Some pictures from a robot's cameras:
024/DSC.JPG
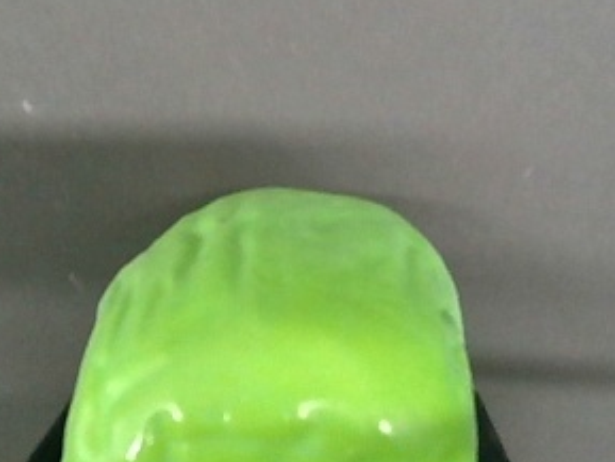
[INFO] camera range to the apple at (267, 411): 0.111 m
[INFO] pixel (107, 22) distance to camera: 0.155 m
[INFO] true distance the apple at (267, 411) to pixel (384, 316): 0.022 m
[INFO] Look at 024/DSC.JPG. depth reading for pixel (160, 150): 0.164 m
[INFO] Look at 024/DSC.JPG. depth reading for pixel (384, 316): 0.120 m
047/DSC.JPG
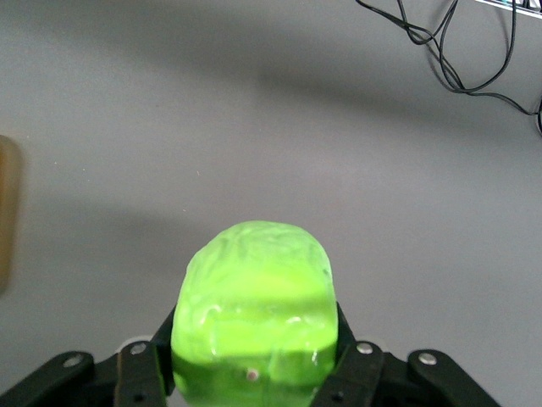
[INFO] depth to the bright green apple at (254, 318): 0.114 m
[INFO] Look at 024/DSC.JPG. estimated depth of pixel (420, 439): 0.115 m
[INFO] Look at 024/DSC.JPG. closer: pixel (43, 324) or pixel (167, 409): pixel (167, 409)
